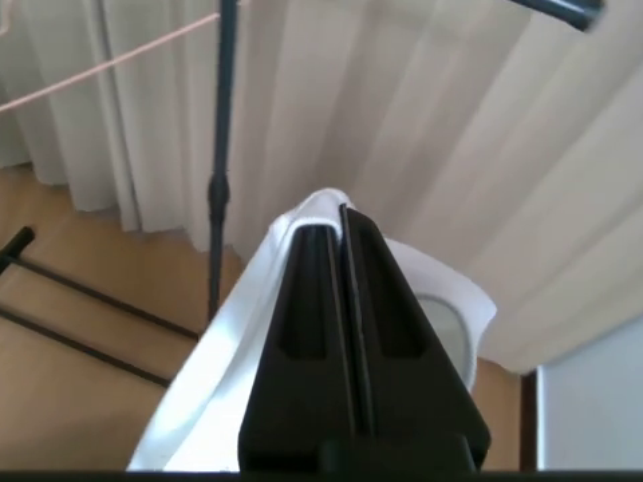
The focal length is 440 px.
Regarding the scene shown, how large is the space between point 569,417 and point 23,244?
1.71 m

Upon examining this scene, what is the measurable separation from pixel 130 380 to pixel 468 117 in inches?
43.33

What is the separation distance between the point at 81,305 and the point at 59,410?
1.012 ft

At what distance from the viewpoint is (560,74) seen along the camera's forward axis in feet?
2.49

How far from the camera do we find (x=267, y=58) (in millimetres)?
904

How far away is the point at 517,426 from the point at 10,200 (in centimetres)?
183.3

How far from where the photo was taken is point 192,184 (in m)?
1.22

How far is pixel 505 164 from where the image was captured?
0.92m

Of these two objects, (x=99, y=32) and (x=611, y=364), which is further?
(x=611, y=364)

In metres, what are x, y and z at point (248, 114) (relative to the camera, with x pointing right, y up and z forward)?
(-0.177, 0.308, 1.061)

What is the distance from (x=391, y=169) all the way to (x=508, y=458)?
37.62 inches

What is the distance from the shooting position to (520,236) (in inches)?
41.10

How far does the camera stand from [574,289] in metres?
1.11

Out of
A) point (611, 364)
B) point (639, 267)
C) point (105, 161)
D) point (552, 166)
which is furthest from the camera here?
point (105, 161)

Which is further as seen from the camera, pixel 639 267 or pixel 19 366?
pixel 19 366

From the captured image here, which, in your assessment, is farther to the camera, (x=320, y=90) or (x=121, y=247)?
(x=121, y=247)

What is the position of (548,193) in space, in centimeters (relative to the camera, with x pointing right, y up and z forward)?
(47.7, 10.0, 93.5)

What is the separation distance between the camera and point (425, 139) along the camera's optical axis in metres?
0.95

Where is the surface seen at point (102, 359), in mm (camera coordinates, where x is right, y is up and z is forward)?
(-626, -340, 1220)

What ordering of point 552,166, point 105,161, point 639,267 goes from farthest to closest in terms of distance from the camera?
point 105,161 → point 639,267 → point 552,166

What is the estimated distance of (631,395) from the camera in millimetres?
1045

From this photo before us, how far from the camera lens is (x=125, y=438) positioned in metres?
1.13

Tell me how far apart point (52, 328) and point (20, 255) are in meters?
0.29
